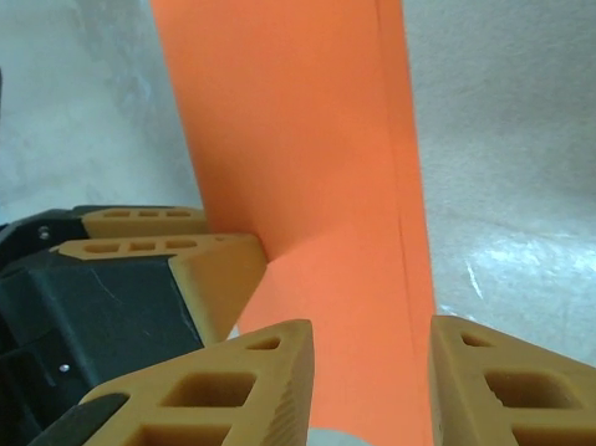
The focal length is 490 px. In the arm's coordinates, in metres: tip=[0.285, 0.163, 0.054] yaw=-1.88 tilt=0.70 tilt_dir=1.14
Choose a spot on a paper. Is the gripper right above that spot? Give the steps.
Paper: at (298, 117)
Where the gripper would land: (488, 243)
Error right in the image ≈ -0.067 m
Error up in the image ≈ 0.022 m
Image right, in the arm's axes = (cos(yaw), sin(yaw)) = (cos(-1.88), sin(-1.88)) = (-0.304, -0.953)
Image up, in the arm's axes = (-sin(yaw), cos(yaw)) = (0.953, -0.304)
Move = error right × image right + error up × image up = -0.067 × (-0.304, -0.953) + 0.022 × (0.953, -0.304) = (0.041, 0.057) m
New position = tip + move = (0.285, 0.163) + (0.041, 0.057) = (0.326, 0.220) m
Distance to move = √(0.041² + 0.057²) = 0.070 m
Lined up (within 0.02 m)? 0.070 ≥ 0.02, so no
